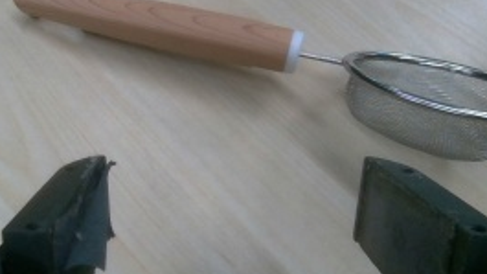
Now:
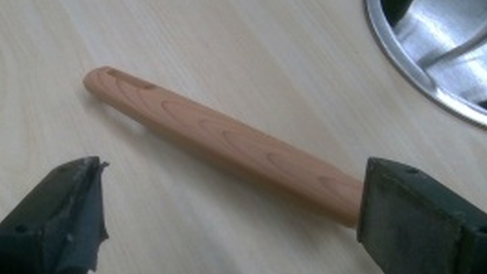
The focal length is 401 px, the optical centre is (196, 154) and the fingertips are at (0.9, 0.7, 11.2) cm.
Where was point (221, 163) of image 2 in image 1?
[154, 39]
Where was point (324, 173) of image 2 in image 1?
[247, 22]
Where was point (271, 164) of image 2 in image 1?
[196, 25]
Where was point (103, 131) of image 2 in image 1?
[42, 44]
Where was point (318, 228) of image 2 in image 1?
[259, 89]
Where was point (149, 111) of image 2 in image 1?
[80, 8]
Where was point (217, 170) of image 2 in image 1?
[152, 50]
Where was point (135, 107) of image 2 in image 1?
[67, 9]
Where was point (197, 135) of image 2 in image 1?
[126, 16]
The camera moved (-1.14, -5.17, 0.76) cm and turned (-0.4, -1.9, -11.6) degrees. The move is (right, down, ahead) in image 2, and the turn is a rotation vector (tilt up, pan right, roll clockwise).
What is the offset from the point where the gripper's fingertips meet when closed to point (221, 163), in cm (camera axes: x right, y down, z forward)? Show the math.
Same point in image 1: (154, 39)
Lens distortion: small
Corrected for the turn = (154, 39) rotated by (0.4, 1.9, 11.6) degrees = (191, 31)
Shift in y = 31 - 163 = -132 px
Pixels from centre = 31 - 154 = -123 px
Depth = (focal length * move down - pixels from centre * move ahead) / shift = (401 * (-5.17) - (-123) * 0.76) / (-132) = (-2073.17 - (-93.48)) / (-132) = -1979.69 / (-132) = 15.0 cm
Right of the camera = (x - centre x) * depth / focal length = (221 - 196) * 15.0 / 401 = 0.9 cm
Down from the camera = (y - centre y) * depth / focal length = (163 - 154) * 15.0 / 401 = 0.3 cm
Offset = (right, down, depth) - fingertips = (0.9, 0.3, 15.0) - (0.9, 0.7, 11.2) = (0.0, -0.4, 3.8) cm
Between the fingers? no
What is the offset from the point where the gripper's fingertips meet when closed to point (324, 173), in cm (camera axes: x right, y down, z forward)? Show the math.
Same point in image 1: (247, 22)
Lens distortion: small
Corrected for the turn = (247, 22) rotated by (0.4, 1.9, 11.6) degrees = (287, 33)
Shift in y = 33 - 173 = -140 px
Pixels from centre = 33 - 154 = -121 px
Depth = (focal length * move down - pixels from centre * move ahead) / shift = (401 * (-5.17) - (-121) * 0.76) / (-140) = (-2073.17 - (-91.96)) / (-140) = -1981.21 / (-140) = 14.2 cm
Right of the camera = (x - centre x) * depth / focal length = (324 - 196) * 14.2 / 401 = 4.5 cm
Down from the camera = (y - centre y) * depth / focal length = (173 - 154) * 14.2 / 401 = 0.7 cm
Offset = (right, down, depth) - fingertips = (4.5, 0.7, 14.2) - (0.9, 0.7, 11.2) = (3.6, 0.0, 3.0) cm
Between the fingers? no
